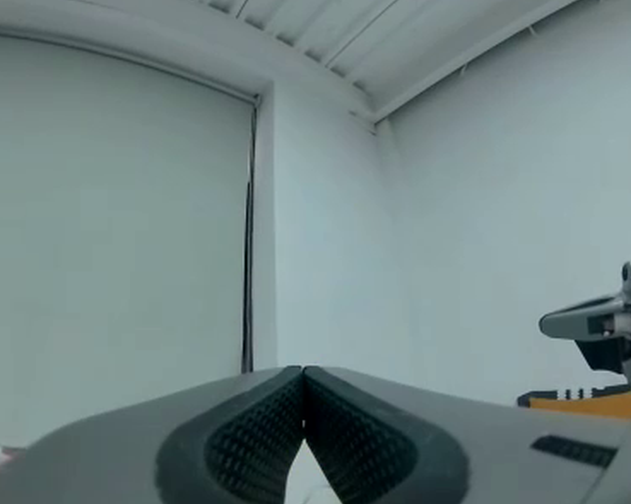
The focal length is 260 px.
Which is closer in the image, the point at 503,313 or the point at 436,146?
the point at 503,313

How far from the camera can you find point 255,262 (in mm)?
1220

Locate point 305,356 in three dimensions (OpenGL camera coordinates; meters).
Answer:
(-0.041, -0.453, -1.074)

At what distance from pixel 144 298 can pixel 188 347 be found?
282 mm

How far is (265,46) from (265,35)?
4.56 inches

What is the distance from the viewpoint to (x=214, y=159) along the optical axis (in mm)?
1241

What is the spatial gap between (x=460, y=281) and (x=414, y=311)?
35.8 centimetres

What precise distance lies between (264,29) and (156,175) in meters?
1.14

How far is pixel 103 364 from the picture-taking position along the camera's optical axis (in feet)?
2.48

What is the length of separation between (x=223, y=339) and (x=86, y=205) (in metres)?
0.83

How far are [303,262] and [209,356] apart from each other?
0.60 meters

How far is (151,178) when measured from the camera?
1013 mm

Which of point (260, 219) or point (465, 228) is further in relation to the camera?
point (465, 228)

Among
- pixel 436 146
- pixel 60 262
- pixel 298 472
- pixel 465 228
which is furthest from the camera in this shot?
pixel 436 146

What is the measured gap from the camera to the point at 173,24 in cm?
94.5

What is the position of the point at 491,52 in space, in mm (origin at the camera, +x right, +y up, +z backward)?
(1187, 1307, -1265)

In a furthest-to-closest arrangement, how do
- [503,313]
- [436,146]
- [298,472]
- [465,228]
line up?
[436,146] > [465,228] > [503,313] > [298,472]

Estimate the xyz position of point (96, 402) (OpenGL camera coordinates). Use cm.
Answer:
(-81.2, -57.9, -70.3)

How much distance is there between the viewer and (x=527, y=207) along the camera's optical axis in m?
1.16

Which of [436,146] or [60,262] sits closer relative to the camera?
[60,262]

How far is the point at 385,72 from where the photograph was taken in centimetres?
164.3

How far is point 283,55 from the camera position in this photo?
136.0 cm

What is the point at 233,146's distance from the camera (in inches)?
52.36
